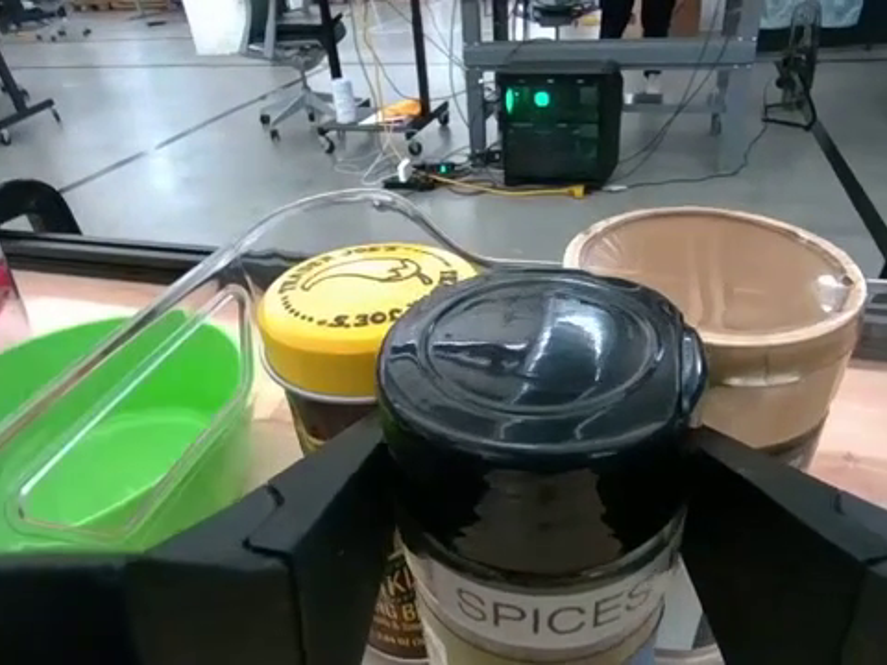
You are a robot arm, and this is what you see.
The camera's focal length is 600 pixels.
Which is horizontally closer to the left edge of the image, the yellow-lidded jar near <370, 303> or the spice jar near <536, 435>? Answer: The yellow-lidded jar
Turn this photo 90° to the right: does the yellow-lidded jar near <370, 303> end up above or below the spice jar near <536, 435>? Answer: Above
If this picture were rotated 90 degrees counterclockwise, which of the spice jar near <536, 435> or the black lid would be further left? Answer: The spice jar
